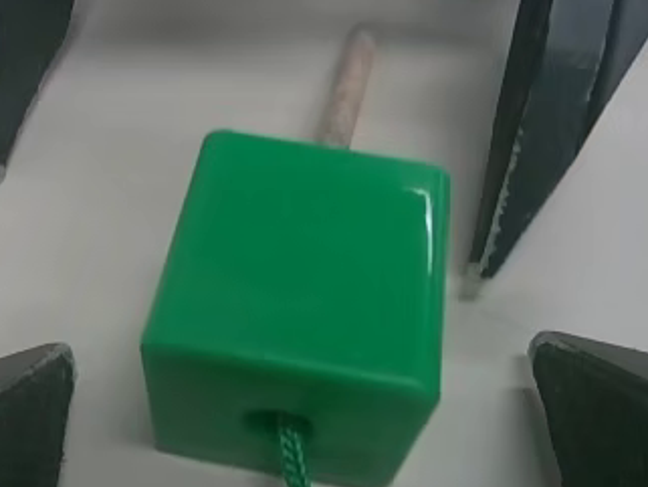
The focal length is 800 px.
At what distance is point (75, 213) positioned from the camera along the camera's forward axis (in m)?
0.117

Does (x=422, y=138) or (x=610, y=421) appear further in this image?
(x=422, y=138)

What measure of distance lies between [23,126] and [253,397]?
0.230 ft

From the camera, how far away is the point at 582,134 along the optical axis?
106 millimetres

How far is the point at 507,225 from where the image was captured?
0.107 m

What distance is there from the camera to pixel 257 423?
86 millimetres

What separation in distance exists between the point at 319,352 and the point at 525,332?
0.045 m

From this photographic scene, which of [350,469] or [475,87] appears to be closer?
[350,469]

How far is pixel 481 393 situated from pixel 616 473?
0.087ft

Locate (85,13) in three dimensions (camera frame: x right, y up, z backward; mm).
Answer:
(-43, 42, -143)

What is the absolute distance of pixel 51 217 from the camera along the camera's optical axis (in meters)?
0.116

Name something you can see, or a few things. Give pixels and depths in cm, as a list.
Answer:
- dark green block (297, 308): 8.2 cm

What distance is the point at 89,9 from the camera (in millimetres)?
143

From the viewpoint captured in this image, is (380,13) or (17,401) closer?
(17,401)

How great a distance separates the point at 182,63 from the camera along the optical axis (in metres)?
0.138

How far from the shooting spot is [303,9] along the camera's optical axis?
5.88 inches

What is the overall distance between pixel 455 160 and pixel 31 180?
66 millimetres

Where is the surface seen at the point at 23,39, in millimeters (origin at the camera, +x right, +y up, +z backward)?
(-45, 31, -117)
